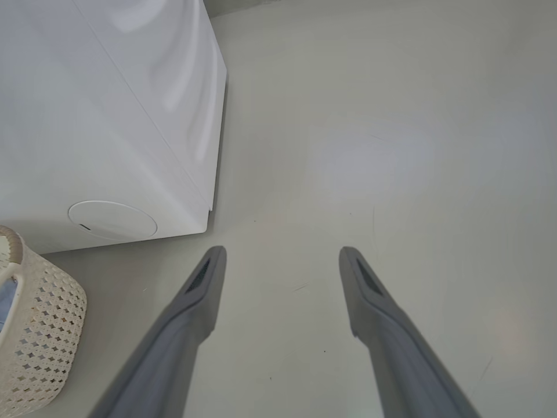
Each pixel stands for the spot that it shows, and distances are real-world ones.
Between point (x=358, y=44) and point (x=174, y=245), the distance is 20.5 in.
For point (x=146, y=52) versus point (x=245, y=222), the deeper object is point (x=245, y=222).
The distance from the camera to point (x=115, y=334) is 14.3 in.
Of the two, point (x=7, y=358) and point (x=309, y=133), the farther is point (x=309, y=133).
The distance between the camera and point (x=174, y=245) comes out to 16.3 in.
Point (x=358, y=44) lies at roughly 22.3 in from the camera.
